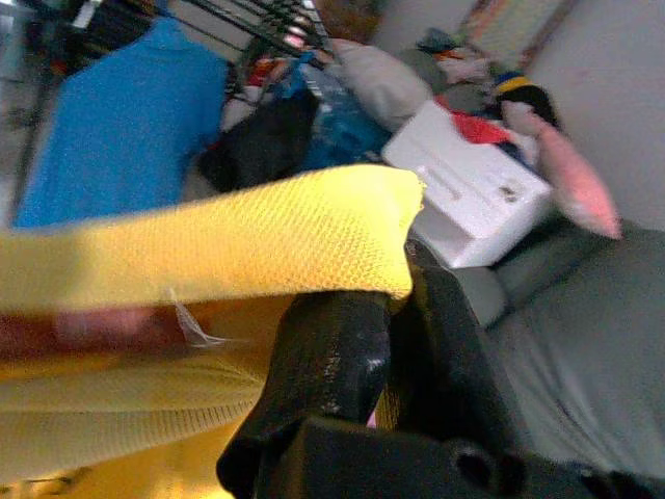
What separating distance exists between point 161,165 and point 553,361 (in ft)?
3.035

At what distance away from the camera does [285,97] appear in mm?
849

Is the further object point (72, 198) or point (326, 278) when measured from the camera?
point (72, 198)

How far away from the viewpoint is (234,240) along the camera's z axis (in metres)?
0.065

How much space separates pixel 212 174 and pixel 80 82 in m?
0.281

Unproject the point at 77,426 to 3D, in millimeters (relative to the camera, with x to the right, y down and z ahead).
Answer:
(-58, 42, 96)

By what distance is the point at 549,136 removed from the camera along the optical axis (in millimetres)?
1062

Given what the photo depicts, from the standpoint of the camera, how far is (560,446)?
852mm

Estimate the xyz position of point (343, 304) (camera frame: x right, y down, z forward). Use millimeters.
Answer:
(1, 9, 60)

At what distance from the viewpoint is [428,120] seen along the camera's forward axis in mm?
1038

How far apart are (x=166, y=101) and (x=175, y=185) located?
189mm

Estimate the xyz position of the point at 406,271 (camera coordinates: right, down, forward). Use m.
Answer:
(0.012, 0.005, 0.070)

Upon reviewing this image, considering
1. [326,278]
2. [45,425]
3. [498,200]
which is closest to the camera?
[326,278]

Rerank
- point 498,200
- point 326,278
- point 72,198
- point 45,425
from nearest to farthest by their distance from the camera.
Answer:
point 326,278, point 45,425, point 72,198, point 498,200

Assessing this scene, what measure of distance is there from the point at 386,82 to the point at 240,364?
1165mm

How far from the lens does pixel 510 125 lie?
117.1cm

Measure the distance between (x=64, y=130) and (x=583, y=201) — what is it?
1022 mm

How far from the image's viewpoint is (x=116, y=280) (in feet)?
0.225

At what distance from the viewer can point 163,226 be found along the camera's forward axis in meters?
0.069

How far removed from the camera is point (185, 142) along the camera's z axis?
859mm

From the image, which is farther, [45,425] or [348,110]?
[348,110]

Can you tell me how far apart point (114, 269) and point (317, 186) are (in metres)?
0.036

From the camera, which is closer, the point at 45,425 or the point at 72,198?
the point at 45,425
